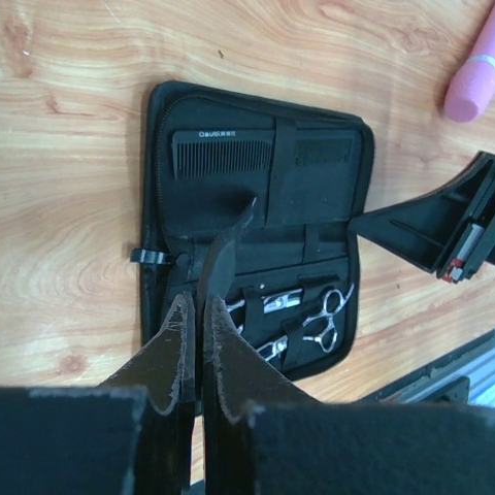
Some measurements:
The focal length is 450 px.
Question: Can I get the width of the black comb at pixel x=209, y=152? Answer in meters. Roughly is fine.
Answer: It measures about 0.03 meters.

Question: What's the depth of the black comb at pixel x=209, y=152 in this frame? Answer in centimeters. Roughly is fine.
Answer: Roughly 28 centimeters from the viewpoint.

